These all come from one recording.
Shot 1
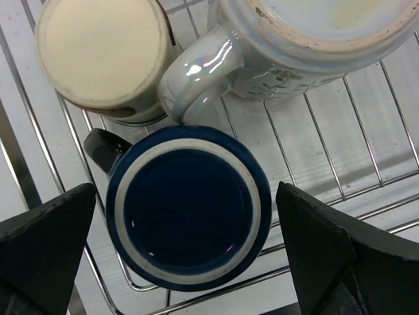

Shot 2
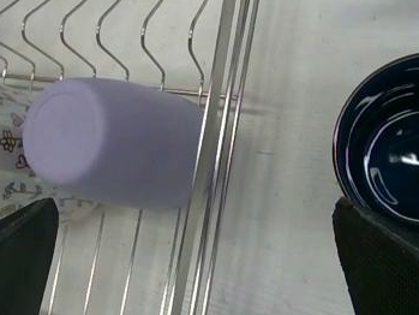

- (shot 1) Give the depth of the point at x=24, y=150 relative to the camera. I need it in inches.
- 10.2 in
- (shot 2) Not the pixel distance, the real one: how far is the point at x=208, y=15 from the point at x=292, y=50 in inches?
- 2.9 in
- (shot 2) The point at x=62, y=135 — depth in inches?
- 8.8 in
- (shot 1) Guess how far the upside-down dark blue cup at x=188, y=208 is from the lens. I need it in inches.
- 5.8 in
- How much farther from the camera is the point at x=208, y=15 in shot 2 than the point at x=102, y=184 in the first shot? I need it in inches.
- 3.8 in
